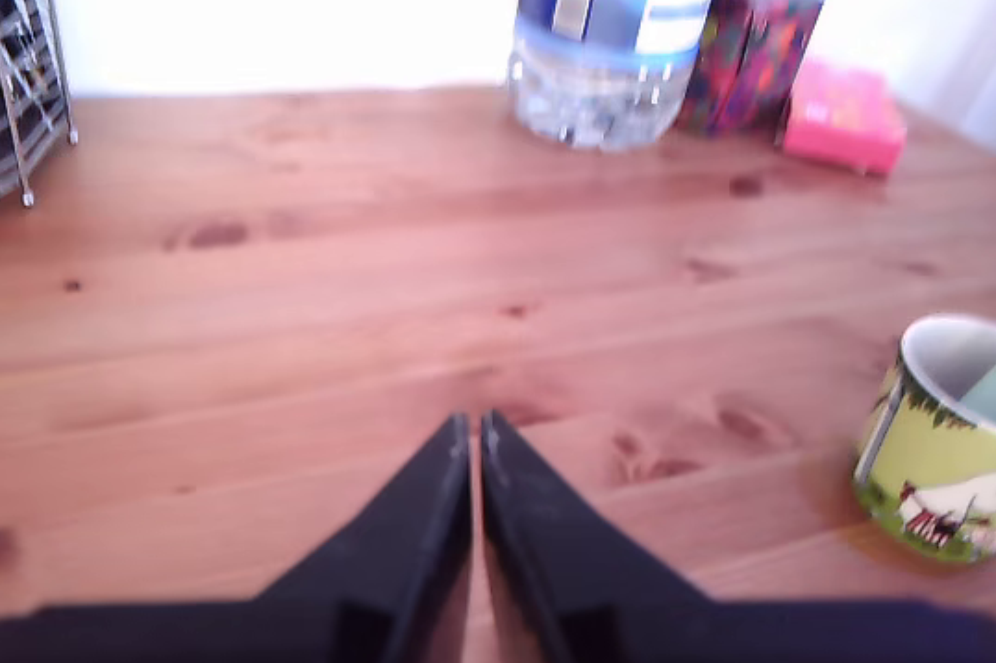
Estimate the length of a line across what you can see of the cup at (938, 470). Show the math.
Actual size ≈ 11.0 cm
Edge pixels: (938, 313), (938, 560)
Size in pixels = 560 - 313 = 247 px
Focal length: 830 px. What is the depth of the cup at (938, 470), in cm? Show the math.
Depth = focal length · actual size / size in pixels = 830 · 11.0 / 247 = 37.0 cm
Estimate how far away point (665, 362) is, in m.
0.474
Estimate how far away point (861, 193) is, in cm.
68.4
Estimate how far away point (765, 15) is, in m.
0.687
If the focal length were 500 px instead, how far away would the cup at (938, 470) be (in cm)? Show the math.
Depth = focal length · actual size / size in pixels = 500 · 11.0 / 247 = 22.3 cm
